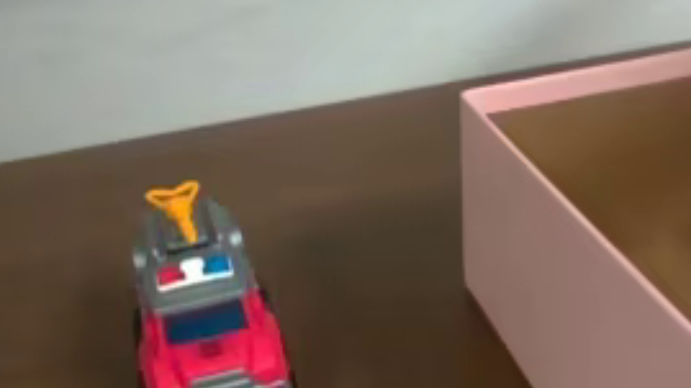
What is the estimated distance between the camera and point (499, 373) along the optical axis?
1.198ft

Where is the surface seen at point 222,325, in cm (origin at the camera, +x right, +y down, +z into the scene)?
(-5.0, 5.3, 33.1)

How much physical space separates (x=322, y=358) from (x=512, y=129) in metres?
0.134

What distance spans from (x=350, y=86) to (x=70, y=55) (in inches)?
8.19

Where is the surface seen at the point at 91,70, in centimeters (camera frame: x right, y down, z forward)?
(-18.5, -8.9, 59.5)

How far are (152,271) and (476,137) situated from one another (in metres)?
0.148

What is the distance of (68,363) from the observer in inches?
15.60

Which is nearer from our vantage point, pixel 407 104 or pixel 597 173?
pixel 597 173

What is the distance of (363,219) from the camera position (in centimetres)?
48.9

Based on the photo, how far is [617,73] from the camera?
0.378m

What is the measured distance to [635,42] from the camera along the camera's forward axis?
0.674 meters

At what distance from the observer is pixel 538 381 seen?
34.6cm

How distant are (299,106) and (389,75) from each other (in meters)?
0.072

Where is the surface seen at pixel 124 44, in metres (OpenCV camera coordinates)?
(-0.159, -0.107, 0.591)

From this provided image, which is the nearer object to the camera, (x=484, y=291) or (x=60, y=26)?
(x=484, y=291)

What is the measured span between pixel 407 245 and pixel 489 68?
0.245 meters

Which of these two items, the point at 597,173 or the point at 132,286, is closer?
the point at 597,173

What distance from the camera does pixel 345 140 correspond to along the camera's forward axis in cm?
58.6

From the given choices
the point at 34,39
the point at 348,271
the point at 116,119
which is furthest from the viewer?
the point at 116,119

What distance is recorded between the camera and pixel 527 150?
385mm

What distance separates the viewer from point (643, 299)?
244 millimetres

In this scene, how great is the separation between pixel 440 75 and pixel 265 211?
214 millimetres

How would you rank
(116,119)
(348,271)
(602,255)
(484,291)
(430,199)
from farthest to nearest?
1. (116,119)
2. (430,199)
3. (348,271)
4. (484,291)
5. (602,255)
